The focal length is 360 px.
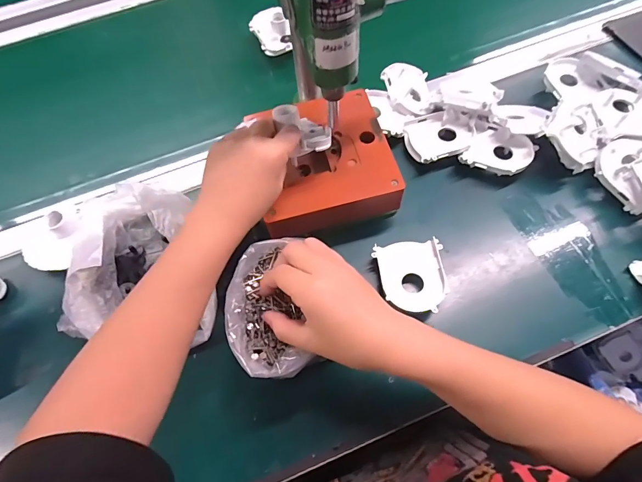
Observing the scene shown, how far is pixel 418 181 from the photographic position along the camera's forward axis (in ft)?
1.505

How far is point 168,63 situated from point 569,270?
1795 mm

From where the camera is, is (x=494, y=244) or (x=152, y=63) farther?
(x=152, y=63)

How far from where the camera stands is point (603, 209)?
17.71 inches

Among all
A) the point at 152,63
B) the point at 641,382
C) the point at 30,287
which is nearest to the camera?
the point at 30,287

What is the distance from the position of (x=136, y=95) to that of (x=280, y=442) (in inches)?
68.43

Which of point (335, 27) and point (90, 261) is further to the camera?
point (90, 261)

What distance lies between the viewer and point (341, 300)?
259 mm

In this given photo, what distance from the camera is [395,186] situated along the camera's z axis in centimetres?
38.1

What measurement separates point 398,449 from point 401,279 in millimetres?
183

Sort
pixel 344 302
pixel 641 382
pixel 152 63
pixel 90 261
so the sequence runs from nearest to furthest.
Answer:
1. pixel 344 302
2. pixel 90 261
3. pixel 641 382
4. pixel 152 63

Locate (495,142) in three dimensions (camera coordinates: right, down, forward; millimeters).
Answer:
(219, -124, 458)

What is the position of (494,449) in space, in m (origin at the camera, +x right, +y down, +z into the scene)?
(0.133, 0.161, 0.281)

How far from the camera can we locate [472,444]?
30.3cm

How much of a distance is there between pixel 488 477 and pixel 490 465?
12 millimetres

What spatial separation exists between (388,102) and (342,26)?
0.787 ft

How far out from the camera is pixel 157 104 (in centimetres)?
167.4

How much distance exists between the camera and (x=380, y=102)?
494mm

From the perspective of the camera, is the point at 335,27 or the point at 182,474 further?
the point at 182,474

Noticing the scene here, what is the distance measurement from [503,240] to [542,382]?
0.575ft

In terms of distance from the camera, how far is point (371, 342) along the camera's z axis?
25.3cm

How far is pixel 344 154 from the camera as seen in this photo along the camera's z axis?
15.90 inches

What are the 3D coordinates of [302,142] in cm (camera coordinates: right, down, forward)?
(-1.8, -9.5, 35.4)
